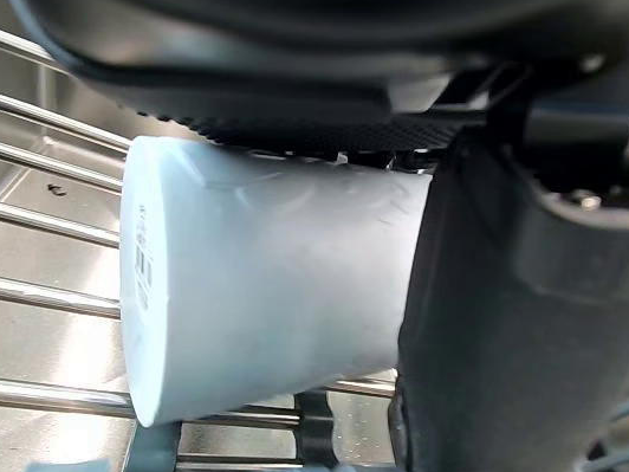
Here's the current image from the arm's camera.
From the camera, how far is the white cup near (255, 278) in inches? 2.9
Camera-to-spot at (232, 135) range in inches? 3.1
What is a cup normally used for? A cup is normally used for holding and drinking beverages.
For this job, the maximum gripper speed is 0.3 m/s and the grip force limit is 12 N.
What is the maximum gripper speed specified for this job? 0.3 m/s.
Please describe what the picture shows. The picture shows a pale cup lying on its side between black gripper parts, above a rack of metal bars over a shiny metal surface.
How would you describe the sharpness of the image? Somewhat soft and blurry.
